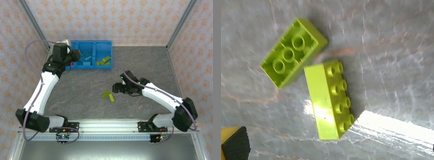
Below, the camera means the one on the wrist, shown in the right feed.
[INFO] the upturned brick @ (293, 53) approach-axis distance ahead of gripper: 12.0 cm
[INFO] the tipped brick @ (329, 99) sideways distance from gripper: left by 0.9 cm
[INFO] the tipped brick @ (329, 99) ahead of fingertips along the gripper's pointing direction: 8.3 cm
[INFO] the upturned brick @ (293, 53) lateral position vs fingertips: left by 4.3 cm
